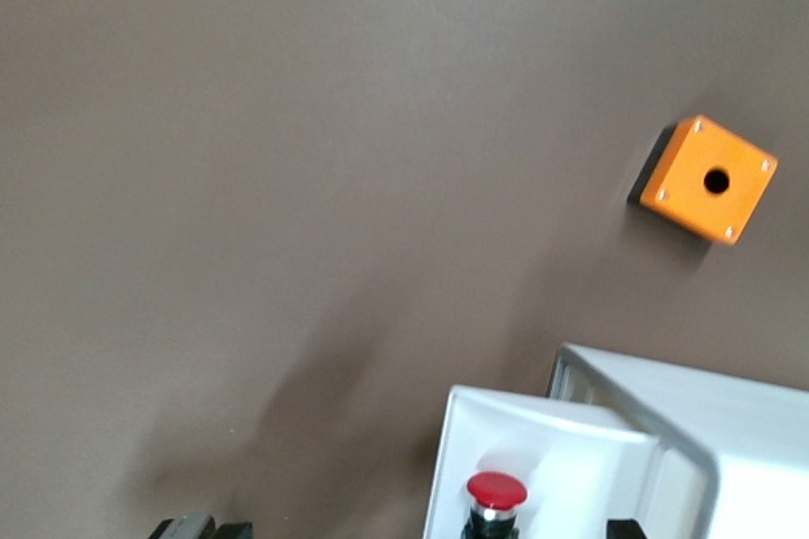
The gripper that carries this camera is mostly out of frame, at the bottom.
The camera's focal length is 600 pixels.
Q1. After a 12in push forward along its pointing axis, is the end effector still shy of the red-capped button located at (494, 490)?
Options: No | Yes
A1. No

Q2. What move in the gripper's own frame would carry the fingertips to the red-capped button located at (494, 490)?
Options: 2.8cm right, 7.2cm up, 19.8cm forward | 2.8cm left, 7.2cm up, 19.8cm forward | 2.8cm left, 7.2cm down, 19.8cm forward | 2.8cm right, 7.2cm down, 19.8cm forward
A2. 2.8cm right, 7.2cm down, 19.8cm forward

